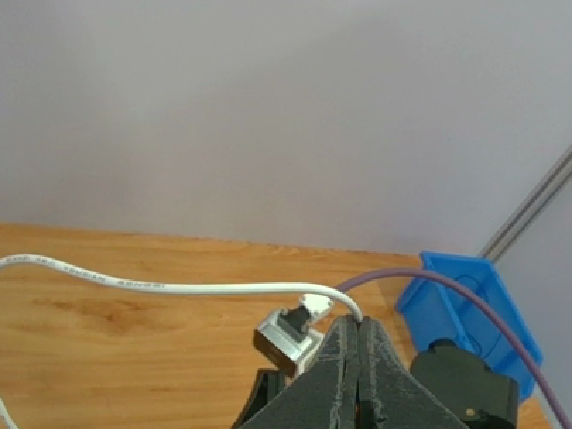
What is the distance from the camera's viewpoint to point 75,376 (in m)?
0.722

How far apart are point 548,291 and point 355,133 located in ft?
1.637

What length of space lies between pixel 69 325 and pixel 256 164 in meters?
0.323

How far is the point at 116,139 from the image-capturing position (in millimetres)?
795

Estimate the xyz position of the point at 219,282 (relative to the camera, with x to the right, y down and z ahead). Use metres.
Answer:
(-0.094, 0.102, 0.910)

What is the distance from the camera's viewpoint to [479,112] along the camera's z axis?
916 millimetres

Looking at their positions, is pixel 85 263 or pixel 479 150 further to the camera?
pixel 479 150

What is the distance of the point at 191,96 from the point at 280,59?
11.8cm

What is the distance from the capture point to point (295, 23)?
736 millimetres

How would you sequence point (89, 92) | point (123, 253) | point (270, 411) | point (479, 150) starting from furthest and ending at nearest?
1. point (479, 150)
2. point (123, 253)
3. point (89, 92)
4. point (270, 411)

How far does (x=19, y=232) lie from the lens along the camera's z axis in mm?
842

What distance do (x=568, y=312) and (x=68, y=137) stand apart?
0.844m

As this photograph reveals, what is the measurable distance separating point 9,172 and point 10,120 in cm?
8.0

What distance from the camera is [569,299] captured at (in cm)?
102.5

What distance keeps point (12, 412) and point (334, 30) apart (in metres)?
0.561

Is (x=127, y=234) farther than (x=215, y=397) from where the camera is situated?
Yes

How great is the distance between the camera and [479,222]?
1127 mm

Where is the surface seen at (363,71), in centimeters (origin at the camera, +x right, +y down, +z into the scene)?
(10.4, -18.8, 80.9)

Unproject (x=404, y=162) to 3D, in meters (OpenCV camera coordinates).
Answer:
(0.189, -0.081, 0.956)

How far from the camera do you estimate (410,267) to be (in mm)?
1115

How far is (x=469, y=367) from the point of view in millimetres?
353

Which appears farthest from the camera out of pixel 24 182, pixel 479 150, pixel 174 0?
pixel 479 150

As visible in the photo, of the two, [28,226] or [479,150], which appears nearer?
[28,226]
